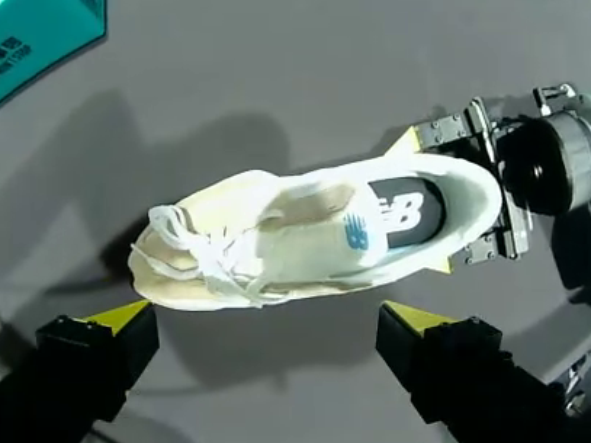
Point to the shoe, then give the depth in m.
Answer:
(307,233), 0.186 m

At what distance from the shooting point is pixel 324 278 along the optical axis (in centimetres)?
18.9

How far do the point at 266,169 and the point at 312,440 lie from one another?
12.19 inches

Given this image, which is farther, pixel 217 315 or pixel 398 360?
pixel 217 315

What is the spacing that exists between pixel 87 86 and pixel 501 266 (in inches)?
19.85

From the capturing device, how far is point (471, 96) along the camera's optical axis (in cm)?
26.9

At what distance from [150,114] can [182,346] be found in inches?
9.41

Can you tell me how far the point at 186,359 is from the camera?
28.5cm

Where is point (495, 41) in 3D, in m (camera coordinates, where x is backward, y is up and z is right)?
(-0.263, 0.208, 0.246)

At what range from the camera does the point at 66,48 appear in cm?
24.5

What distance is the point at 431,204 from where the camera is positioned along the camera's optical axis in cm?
23.6

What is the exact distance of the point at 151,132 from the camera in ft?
0.885

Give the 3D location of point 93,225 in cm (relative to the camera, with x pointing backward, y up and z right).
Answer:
(-27.5, -0.9, -21.3)

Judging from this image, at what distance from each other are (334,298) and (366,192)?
130mm

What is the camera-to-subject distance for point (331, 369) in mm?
286

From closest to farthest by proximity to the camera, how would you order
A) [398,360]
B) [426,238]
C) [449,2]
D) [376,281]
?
[398,360], [376,281], [426,238], [449,2]

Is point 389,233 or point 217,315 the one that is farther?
point 217,315

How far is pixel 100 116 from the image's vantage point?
26.8 cm
